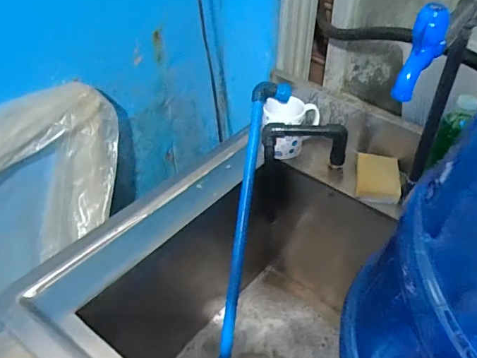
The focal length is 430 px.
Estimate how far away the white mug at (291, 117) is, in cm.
83.1
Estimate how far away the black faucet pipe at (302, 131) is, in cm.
79.3
